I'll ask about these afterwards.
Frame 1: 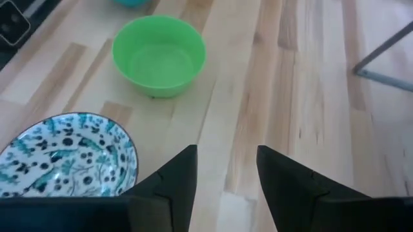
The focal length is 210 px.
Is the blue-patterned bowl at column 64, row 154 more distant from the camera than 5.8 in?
yep

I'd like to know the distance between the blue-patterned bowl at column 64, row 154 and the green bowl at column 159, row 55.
7.2 in

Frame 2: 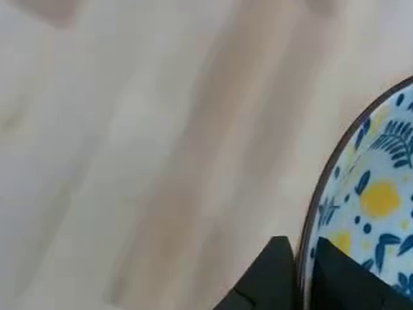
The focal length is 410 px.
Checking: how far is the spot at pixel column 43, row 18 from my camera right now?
10.4 in

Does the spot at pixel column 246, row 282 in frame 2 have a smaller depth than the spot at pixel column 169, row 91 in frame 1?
yep

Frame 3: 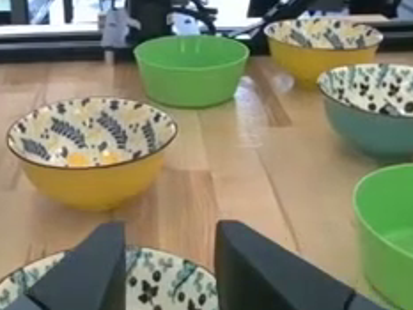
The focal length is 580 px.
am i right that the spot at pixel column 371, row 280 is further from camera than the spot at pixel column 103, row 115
nope

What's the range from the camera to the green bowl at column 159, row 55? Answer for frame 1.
12.4 in

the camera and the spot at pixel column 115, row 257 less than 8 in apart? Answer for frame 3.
yep

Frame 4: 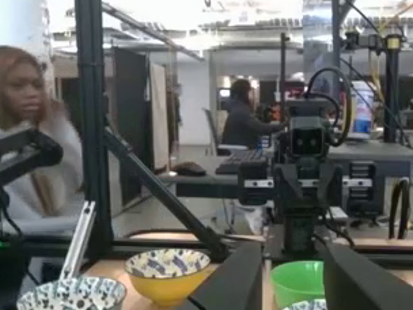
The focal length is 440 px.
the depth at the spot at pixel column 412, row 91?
166.0 in

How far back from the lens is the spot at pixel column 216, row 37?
173.5 in

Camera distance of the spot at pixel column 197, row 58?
175.9 in

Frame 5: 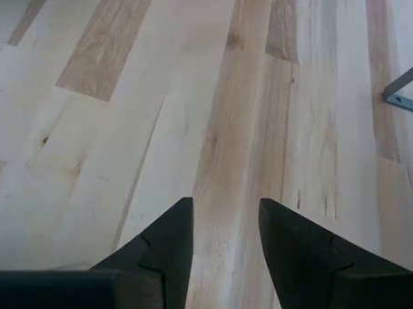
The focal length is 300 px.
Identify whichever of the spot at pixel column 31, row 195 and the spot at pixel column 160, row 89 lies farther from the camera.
the spot at pixel column 160, row 89

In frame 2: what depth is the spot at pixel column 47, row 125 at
10.2 in

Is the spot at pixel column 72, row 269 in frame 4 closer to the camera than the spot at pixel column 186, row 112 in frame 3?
nope

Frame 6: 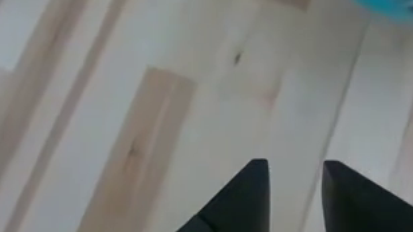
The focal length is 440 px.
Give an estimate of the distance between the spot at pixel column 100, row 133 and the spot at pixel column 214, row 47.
3.8 in

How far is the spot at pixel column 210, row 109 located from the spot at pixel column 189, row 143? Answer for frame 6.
1.0 in

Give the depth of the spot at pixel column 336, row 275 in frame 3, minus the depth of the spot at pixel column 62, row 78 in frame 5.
4.5 in

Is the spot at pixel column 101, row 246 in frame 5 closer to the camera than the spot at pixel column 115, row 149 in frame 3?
yep

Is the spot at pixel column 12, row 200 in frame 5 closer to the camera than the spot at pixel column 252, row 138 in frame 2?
yep

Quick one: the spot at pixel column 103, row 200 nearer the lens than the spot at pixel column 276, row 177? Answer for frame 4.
nope

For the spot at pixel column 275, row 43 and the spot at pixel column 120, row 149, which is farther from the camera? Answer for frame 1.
the spot at pixel column 275, row 43

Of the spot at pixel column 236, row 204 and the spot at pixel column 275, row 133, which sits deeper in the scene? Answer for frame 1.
the spot at pixel column 275, row 133

